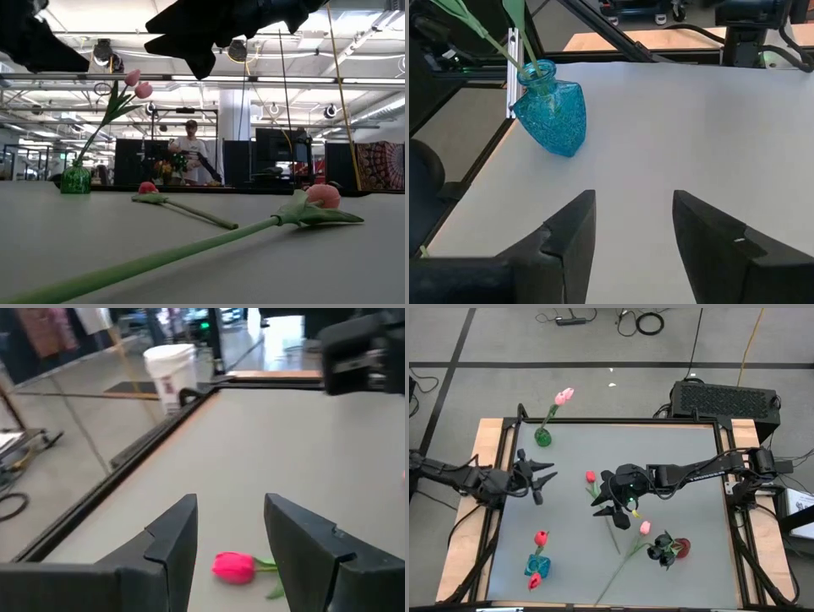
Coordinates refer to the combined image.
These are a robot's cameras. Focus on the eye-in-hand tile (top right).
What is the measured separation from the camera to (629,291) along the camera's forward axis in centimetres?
25.4

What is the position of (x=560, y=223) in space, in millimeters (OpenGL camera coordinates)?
(-14, -19, -74)

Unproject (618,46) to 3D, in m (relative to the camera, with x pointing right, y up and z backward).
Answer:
(0.012, 0.174, -0.447)

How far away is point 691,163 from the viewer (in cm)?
33.9

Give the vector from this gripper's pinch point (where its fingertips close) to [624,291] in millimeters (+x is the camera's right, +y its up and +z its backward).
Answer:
(2, -112, -145)

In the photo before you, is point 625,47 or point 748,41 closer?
point 748,41

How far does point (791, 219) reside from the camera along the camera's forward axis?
0.272 metres

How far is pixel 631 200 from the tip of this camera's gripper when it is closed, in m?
0.215

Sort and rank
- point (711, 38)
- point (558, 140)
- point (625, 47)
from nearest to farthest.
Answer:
1. point (558, 140)
2. point (625, 47)
3. point (711, 38)

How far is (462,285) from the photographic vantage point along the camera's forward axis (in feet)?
0.115

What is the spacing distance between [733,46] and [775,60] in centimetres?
7.0

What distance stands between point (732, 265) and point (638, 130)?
33.1 cm

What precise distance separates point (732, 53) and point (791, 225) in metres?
0.268

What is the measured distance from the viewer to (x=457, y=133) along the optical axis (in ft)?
6.231

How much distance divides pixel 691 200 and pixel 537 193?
0.288m

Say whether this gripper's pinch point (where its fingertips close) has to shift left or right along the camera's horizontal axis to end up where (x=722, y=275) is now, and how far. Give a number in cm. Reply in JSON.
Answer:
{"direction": "right", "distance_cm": 1.8}

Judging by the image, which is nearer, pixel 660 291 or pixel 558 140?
pixel 660 291

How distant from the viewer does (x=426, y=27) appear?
0.528m

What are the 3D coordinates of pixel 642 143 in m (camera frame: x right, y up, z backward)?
(0.042, 0.012, -0.375)

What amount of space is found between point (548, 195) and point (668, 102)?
0.721 ft

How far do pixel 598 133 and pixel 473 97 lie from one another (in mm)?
2127

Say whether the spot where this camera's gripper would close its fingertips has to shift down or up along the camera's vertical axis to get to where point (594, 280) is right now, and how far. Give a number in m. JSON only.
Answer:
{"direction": "down", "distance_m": 0.107}

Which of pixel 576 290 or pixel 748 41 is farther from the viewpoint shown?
pixel 748 41

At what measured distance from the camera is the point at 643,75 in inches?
17.83

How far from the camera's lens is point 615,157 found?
368 mm

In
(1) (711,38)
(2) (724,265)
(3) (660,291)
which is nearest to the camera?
(2) (724,265)

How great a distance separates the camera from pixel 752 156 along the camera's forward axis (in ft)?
1.082
